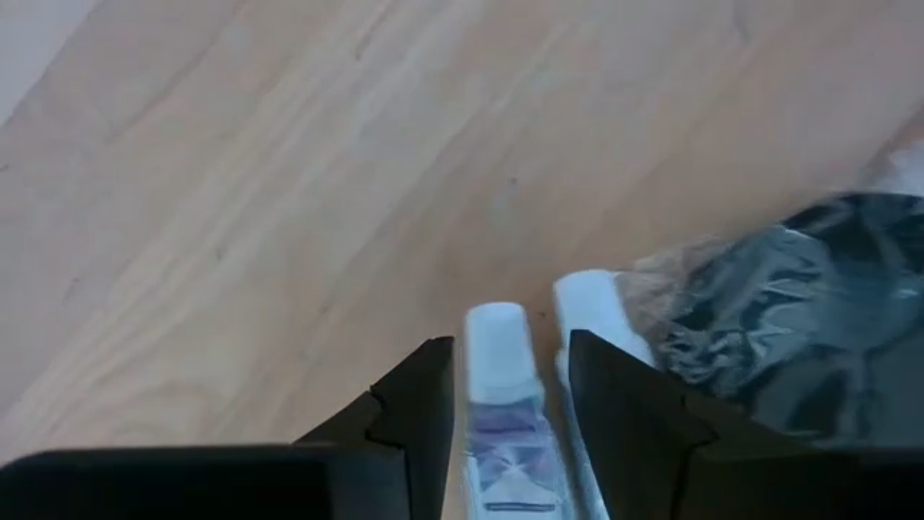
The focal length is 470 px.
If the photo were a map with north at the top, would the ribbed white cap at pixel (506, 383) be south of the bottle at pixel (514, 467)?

no

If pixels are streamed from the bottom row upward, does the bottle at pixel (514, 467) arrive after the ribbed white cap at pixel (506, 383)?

no

